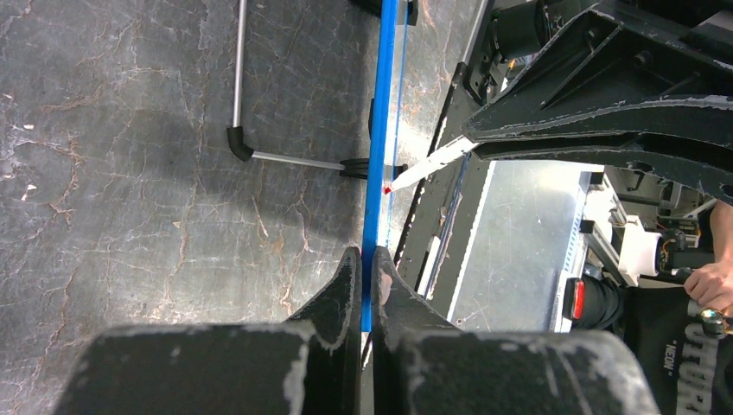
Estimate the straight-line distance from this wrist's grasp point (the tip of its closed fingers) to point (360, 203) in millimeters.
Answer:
207

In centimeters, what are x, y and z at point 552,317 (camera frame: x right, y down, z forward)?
(34.0, 20.5, 69.9)

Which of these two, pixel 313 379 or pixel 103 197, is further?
pixel 103 197

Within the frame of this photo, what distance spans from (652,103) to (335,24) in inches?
10.09

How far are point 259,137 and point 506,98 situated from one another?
177 mm

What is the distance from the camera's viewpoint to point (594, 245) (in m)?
0.811

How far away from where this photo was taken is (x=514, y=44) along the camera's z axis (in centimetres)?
46.4

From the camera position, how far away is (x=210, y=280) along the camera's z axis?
0.860 ft

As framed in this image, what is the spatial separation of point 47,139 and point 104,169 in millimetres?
28

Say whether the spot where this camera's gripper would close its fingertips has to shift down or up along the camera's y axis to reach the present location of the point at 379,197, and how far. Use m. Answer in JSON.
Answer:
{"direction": "up", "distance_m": 0.023}

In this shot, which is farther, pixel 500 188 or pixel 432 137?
pixel 500 188

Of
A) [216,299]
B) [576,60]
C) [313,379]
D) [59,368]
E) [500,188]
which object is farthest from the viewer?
[500,188]

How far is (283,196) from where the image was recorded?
0.297 meters

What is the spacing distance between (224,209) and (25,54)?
0.131 meters

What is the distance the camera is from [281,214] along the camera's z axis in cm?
29.8

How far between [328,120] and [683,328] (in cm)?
103.9

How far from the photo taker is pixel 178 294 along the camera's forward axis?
0.248 metres

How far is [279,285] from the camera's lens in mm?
301

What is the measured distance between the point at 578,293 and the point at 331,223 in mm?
600

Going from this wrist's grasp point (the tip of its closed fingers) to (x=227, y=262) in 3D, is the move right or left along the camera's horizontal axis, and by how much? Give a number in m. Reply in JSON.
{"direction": "left", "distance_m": 0.103}

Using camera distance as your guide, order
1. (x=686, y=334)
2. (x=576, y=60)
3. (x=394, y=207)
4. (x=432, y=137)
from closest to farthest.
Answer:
(x=576, y=60) → (x=394, y=207) → (x=432, y=137) → (x=686, y=334)

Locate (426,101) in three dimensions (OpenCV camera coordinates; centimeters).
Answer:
(6.0, -11.8, 41.1)

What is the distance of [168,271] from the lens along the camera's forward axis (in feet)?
0.797

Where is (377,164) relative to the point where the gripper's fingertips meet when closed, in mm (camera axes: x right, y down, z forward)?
(4, -35, -7)

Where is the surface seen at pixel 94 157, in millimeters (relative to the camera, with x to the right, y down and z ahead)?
(-159, -29, 212)

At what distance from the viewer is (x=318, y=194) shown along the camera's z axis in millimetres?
320

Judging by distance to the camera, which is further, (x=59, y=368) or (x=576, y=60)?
(x=59, y=368)
